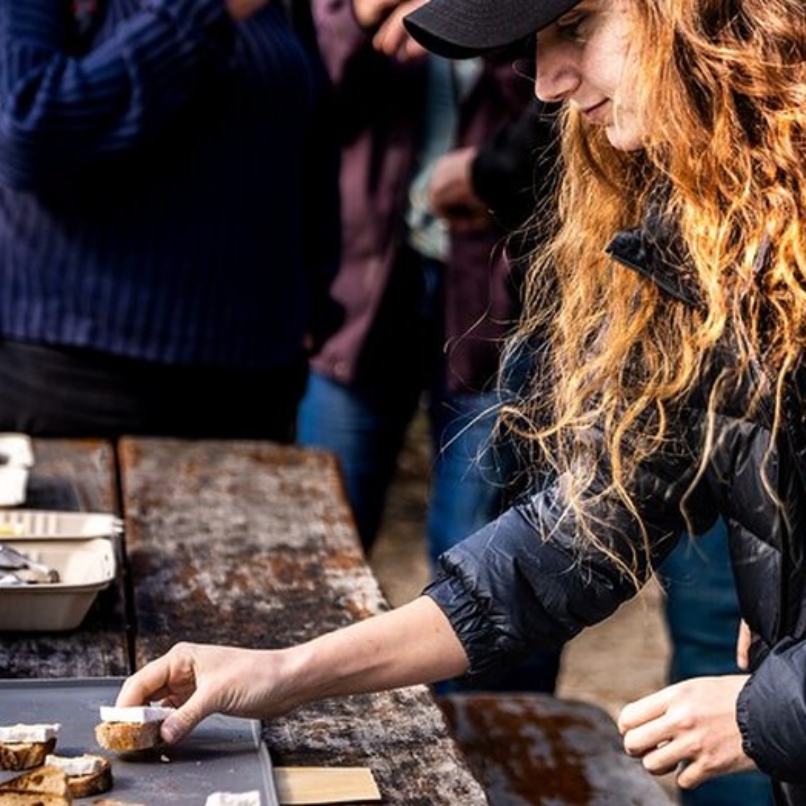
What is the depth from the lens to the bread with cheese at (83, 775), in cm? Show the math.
Edges: (45, 765), (110, 763)
Physical size across the view ≈ 6.0 cm
Size in pixels = √((110 − 45)² + (765 − 763)²) = 65 px
Focal length ≈ 1960 px
Depth = focal length × physical size ÷ size in pixels = 1960 × 6.0 ÷ 65 = 180.9 cm
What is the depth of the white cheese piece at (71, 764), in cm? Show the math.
Edges: (44, 764), (105, 763)
Physical size across the view ≈ 5.7 cm
Size in pixels = √((105 − 44)² + (764 − 763)²) = 61 px
Depth = focal length × physical size ÷ size in pixels = 1960 × 5.7 ÷ 61 = 183.1 cm
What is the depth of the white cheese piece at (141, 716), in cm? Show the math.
Edges: (99, 715), (170, 714)
Physical size across the view ≈ 6.8 cm
Size in pixels = √((170 − 99)² + (715 − 714)²) = 71 px
Depth = focal length × physical size ÷ size in pixels = 1960 × 6.8 ÷ 71 = 187.7 cm
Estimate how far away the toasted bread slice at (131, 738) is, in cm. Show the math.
Edges: (95, 738), (161, 738)
Physical size across the view ≈ 6.2 cm
Size in pixels = 161 − 95 = 66 px
Depth = focal length × physical size ÷ size in pixels = 1960 × 6.2 ÷ 66 = 184.1 cm
